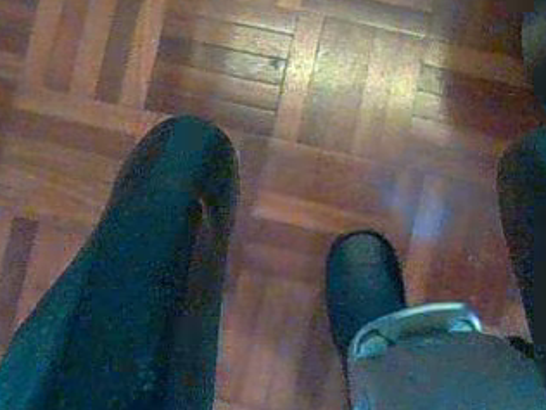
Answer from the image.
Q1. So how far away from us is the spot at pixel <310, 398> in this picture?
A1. 68 centimetres.

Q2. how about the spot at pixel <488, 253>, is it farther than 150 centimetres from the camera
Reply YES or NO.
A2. NO.

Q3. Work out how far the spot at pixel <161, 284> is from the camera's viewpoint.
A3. 7 centimetres.

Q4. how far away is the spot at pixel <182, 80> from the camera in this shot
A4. 67 centimetres.

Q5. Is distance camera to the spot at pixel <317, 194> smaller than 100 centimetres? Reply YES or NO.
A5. YES.

